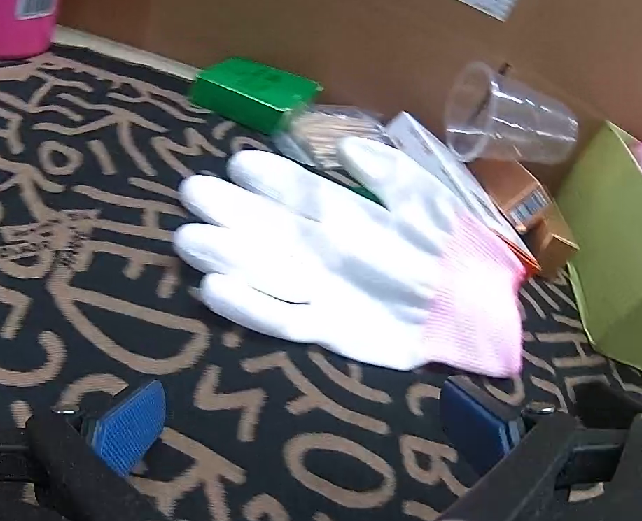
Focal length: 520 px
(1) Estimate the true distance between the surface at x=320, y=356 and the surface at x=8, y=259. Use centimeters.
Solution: 13.1 cm
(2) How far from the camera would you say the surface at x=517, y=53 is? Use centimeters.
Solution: 32.1 cm
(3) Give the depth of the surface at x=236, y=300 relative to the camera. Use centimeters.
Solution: 19.6 cm
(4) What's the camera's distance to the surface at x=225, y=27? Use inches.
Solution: 12.7 in
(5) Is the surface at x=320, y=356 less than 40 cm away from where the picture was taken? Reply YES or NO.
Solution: YES
